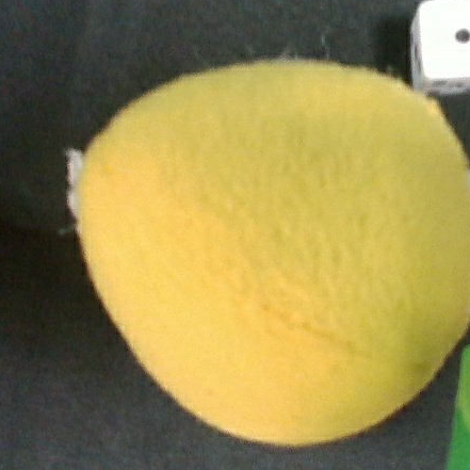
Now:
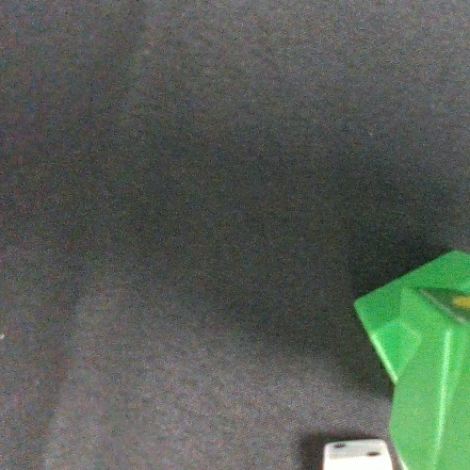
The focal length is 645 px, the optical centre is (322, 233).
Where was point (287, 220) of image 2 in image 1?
out of view
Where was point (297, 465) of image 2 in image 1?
[377, 57]
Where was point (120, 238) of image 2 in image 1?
out of view
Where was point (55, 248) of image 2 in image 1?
out of view
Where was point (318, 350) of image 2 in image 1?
out of view
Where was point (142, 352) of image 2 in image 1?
out of view
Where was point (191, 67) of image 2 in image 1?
out of view
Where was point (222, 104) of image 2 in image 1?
out of view
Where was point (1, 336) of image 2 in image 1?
out of view
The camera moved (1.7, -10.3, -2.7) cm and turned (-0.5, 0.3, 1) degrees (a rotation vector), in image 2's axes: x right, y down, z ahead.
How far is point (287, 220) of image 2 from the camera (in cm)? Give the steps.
In image 1: out of view, so can't triangulate
Depth by eye ≈ 17.3 cm
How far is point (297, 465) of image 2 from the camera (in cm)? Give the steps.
In image 1: (377, 57)
Lens distortion: small
Corrected for the turn = (377, 57) rotated by (0.5, -0.3, -1) degrees = (371, 50)
Shift in y = 50 - 465 = -415 px
Pixels from centre = 50 - 233 = -183 px
Depth = (focal length * move down - pixels from centre * move ahead) / shift = (645 * (-10.3) - (-183) * (-2.7)) / (-415) = (-6643.5 - 494.1) / (-415) = -7137.6 / (-415) = 17.2 cm
